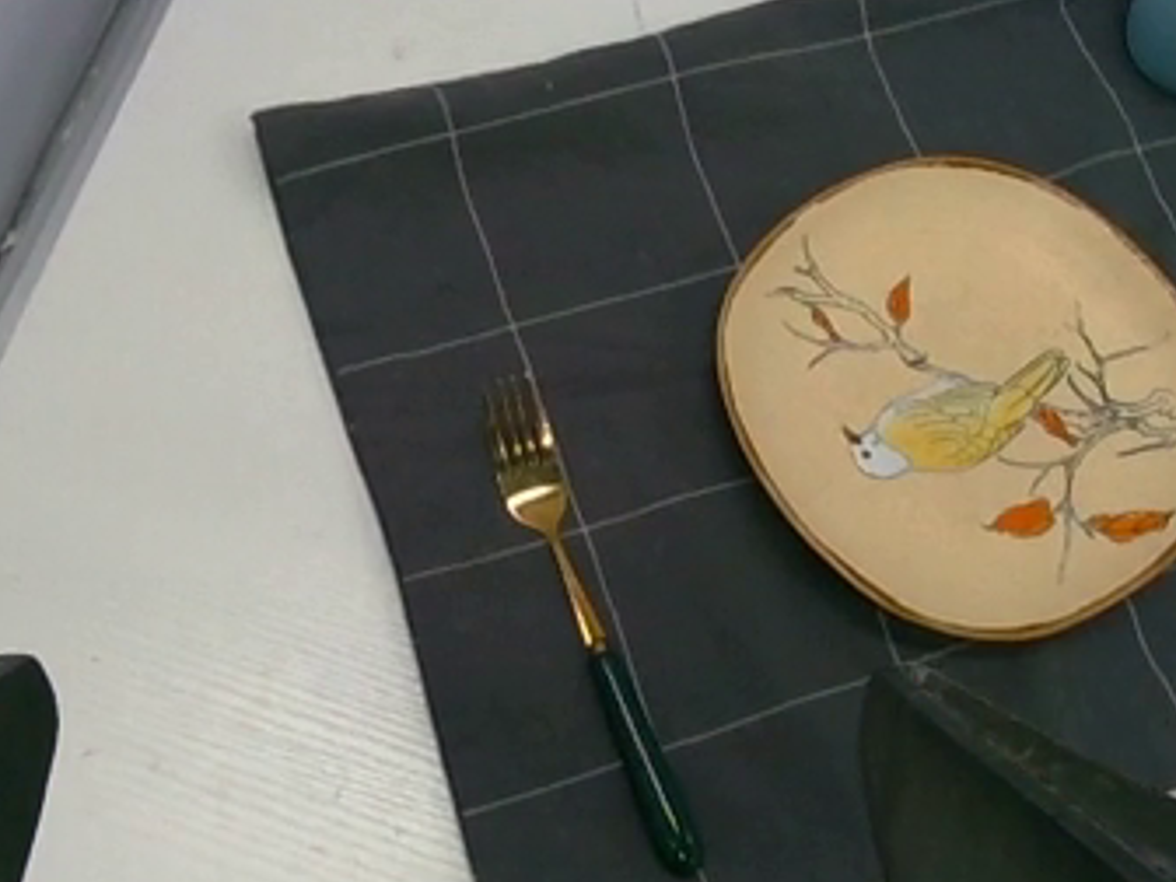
Operator: Taking the bird-painted plate at 978,404 as the fixed target, in which direction, right or left, must the grey placemat at 547,218 travel within the frame?
Robot: right
Operator: Is the measured width of the bird-painted plate at 978,404 above 9.5 centimetres?
Robot: Yes
Operator: What should the robot do to move the fork at 526,456 to where the grey placemat at 547,218 is? Give the distances along the camera's left/right, up/down and forward/back. [cm] Use signs: + is right and up and forward.
Robot: [+0.9, +9.9, +3.5]
Operator: What vertical direction in the picture is the bird-painted plate at 978,404 from the grey placemat at 547,218, up or down?
Robot: down
